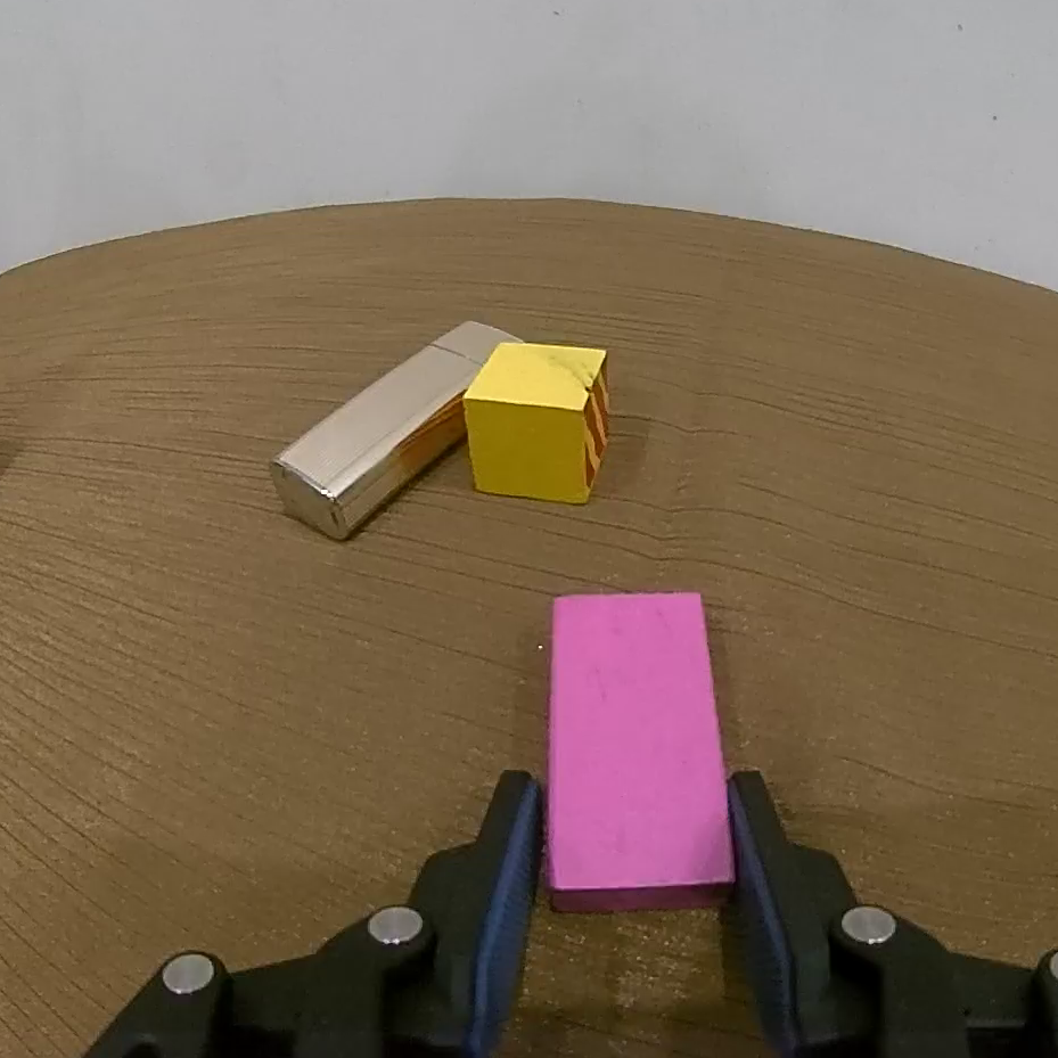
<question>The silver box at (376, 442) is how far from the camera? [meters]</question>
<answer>~0.163 m.</answer>
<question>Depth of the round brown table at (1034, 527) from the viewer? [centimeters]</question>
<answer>~16.4 cm.</answer>
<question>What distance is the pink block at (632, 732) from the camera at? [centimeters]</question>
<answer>~12.0 cm.</answer>
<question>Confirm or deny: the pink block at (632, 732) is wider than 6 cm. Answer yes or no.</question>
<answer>No.</answer>
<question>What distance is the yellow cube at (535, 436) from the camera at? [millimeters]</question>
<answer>~157 mm.</answer>
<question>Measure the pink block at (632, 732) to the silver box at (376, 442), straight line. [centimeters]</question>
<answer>~9.9 cm.</answer>
